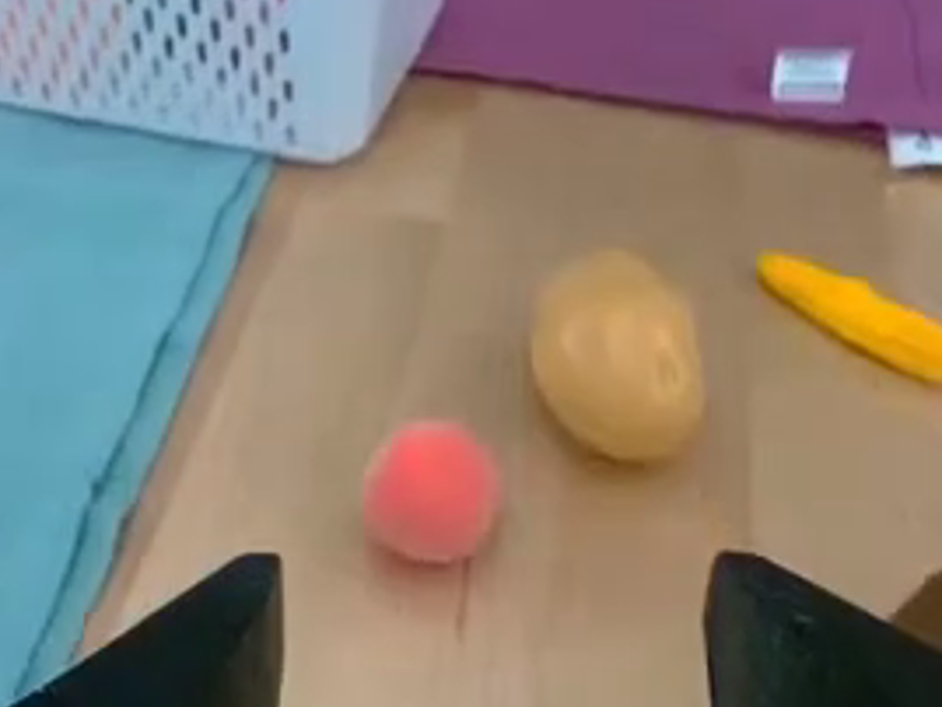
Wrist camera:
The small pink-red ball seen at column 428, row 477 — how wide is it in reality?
29 millimetres.
